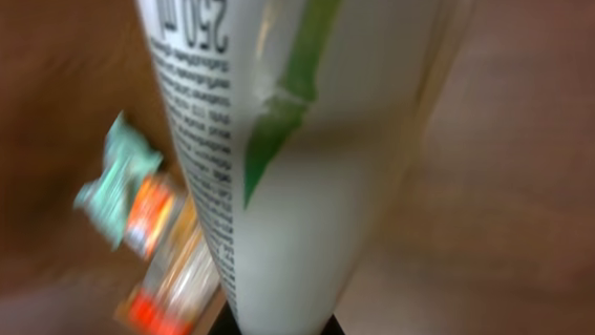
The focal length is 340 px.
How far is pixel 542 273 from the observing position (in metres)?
0.293

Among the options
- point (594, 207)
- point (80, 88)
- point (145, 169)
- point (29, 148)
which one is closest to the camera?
point (594, 207)

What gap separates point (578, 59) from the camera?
0.278m

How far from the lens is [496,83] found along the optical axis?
29.4 centimetres

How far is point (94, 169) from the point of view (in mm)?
416

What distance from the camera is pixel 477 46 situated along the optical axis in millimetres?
296

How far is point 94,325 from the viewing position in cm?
43.1

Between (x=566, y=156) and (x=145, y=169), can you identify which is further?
(x=145, y=169)

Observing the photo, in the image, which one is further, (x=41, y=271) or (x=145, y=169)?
(x=41, y=271)

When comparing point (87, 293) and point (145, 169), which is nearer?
point (145, 169)

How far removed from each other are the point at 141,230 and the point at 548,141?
399 millimetres

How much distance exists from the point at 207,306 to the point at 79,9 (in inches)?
15.48

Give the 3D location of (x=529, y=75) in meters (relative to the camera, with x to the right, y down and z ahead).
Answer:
(0.191, -0.076, 0.288)

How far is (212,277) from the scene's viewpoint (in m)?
0.360

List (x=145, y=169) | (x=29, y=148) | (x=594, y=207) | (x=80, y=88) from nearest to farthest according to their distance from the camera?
(x=594, y=207), (x=145, y=169), (x=80, y=88), (x=29, y=148)

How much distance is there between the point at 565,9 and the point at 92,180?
51.1 cm

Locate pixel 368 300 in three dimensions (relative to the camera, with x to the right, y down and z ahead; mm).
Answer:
(69, 130, 333)

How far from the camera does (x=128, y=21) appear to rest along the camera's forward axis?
1.281 ft

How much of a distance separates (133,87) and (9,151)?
0.232m

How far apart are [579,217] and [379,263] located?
16.5cm

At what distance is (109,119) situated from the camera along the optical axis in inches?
15.96

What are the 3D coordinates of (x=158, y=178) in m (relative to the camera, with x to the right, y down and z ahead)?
(-0.155, 0.012, 0.374)
